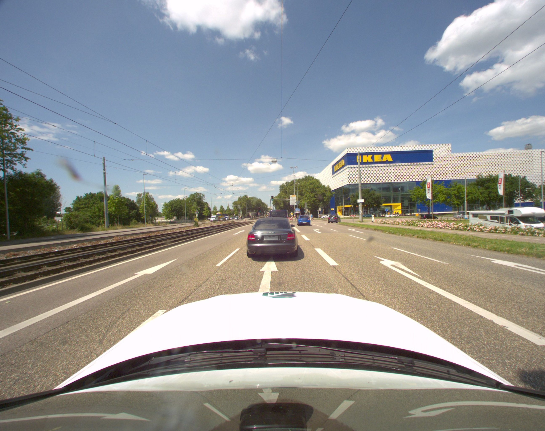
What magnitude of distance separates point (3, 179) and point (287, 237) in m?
32.8

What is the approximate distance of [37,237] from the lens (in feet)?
74.7

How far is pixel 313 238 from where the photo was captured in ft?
40.9

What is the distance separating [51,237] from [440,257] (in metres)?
34.4

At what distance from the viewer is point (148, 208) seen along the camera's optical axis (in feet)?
167

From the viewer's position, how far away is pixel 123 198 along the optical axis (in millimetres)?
39063

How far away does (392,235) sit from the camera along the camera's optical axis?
1374cm

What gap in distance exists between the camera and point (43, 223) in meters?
28.8

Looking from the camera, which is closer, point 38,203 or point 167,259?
point 167,259

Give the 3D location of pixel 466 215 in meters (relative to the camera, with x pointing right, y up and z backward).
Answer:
(44.10, -0.18, -47.34)

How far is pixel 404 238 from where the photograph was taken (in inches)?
485

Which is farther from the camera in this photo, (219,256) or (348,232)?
(348,232)

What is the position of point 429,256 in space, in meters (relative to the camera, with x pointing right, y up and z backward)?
(5.35, -1.44, -7.14)

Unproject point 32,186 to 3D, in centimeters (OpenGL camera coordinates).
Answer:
(-2722, 302, -2277)

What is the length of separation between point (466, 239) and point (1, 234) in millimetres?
38740

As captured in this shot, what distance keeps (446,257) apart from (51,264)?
1418 cm

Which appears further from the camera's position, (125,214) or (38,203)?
(125,214)

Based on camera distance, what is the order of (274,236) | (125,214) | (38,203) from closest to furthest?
(274,236)
(38,203)
(125,214)

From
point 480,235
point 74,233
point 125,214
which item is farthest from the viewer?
point 125,214

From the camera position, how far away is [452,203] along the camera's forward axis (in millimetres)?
78976

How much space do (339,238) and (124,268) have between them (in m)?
10.6

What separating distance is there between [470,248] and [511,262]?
2.75 meters

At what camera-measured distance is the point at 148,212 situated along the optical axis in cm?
5096
